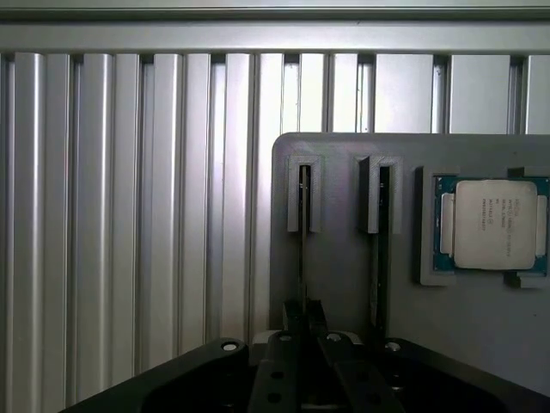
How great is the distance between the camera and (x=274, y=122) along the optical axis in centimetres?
18.3

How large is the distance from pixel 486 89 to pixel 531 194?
0.060 m

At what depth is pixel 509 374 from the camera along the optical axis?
0.561 ft

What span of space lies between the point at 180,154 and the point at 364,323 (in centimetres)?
13.4

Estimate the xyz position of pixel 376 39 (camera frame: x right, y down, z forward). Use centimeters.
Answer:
(5.5, -9.1, 17.9)

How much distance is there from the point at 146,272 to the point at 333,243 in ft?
0.344

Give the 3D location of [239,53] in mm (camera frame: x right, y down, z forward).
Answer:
(-19, -86, 184)

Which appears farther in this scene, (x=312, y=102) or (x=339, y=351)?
(x=312, y=102)

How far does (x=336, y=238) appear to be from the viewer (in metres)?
0.174

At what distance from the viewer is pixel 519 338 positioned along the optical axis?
17.0 cm

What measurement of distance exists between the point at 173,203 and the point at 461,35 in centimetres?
17.9

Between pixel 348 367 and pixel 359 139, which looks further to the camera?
pixel 359 139

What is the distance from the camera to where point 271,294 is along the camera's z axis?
0.180 metres

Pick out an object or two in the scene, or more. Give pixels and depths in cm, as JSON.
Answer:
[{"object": "ram", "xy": [302, 224], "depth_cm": 15.4}, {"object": "grey holder", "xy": [344, 283], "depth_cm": 17.4}]

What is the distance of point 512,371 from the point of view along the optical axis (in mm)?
171

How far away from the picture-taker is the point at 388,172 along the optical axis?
0.496ft

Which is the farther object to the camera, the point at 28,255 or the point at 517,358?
the point at 28,255

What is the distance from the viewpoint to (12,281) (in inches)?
7.56
